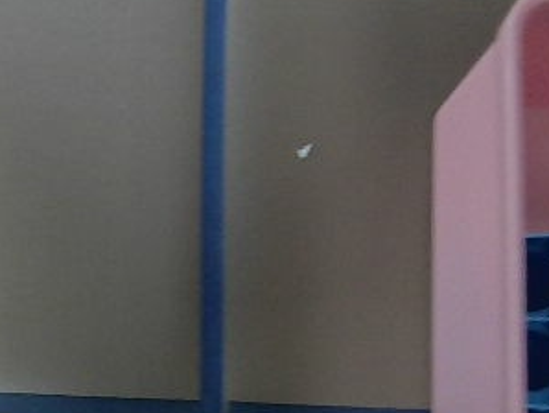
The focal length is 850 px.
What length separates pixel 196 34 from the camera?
1.267 feet

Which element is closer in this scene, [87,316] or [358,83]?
[87,316]

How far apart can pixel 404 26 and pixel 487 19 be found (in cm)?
3.8

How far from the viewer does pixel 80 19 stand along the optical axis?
0.380 m

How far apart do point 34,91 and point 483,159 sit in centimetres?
19.2

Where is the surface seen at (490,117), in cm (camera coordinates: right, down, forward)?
(7.3, -3.0, 30.5)

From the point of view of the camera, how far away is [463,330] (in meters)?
0.327

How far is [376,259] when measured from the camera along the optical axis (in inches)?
15.06

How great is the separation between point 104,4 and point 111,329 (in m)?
0.145

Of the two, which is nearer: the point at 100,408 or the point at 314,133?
the point at 100,408

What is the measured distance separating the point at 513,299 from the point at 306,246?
0.387 feet

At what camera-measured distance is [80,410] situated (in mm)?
356

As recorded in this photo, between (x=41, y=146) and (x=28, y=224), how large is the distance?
35mm

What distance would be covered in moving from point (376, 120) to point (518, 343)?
0.471ft

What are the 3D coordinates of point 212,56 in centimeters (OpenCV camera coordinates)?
(-2.8, -6.7, 38.6)

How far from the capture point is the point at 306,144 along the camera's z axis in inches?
15.18

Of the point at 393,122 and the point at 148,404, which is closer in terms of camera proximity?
the point at 148,404

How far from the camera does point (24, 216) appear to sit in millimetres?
364

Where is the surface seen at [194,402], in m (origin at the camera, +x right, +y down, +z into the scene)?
(-0.034, 0.085, 0.363)

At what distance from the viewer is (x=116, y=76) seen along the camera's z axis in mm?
379

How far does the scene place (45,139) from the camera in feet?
1.214
